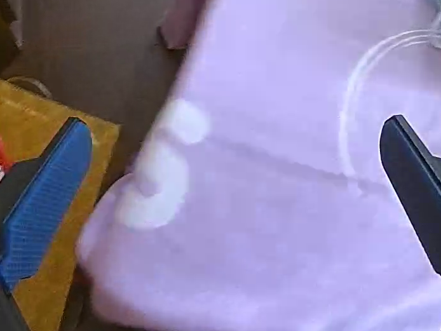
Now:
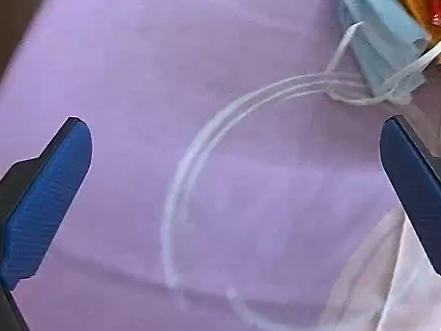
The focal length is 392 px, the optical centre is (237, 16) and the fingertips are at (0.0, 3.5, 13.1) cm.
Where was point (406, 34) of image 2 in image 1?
out of view
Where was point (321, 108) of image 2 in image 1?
[429, 53]
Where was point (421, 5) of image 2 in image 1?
out of view
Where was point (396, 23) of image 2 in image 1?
out of view
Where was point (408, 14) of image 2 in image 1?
out of view
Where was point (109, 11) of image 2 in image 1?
out of view
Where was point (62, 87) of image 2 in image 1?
[252, 34]
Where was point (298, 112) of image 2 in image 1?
[415, 55]
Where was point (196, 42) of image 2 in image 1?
[342, 5]
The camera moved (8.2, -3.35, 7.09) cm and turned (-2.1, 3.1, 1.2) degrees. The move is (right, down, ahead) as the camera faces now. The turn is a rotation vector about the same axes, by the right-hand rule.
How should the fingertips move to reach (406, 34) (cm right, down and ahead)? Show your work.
Match in image 1: out of view, so can't triangulate
Depth ≈ 19.6 cm
Right of the camera ≈ 9.0 cm
Down from the camera ≈ 1.0 cm
From the fingertips = (right, down, depth) - fingertips = (9.0, 1.0, 19.6) - (0.0, 3.5, 13.1) = (9.0, -2.5, 6.5) cm
Is that point where the fingertips would close? no
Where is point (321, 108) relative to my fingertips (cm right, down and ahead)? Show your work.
Match in image 1: (429, 53)
Lens distortion: too large to triangulate
Depth ≈ 19.9 cm
Right of the camera ≈ 4.4 cm
Down from the camera ≈ 4.9 cm
From the fingertips = (right, down, depth) - fingertips = (4.4, 4.9, 19.9) - (0.0, 3.5, 13.1) = (4.4, 1.4, 6.8) cm
Is that point where the fingertips would close? no
